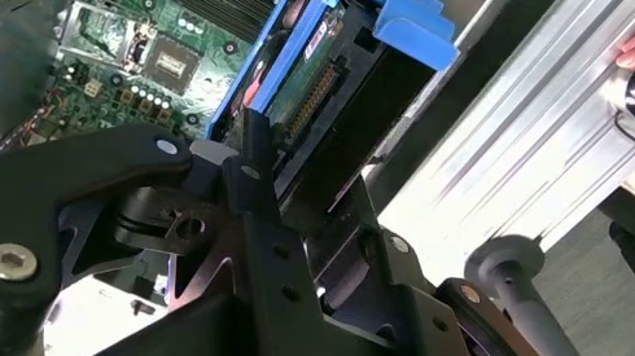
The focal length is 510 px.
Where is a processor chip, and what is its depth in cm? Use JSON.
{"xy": [171, 64], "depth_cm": 43.8}
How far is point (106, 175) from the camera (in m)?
0.093
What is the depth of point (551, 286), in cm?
164.1
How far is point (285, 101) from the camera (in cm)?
14.8
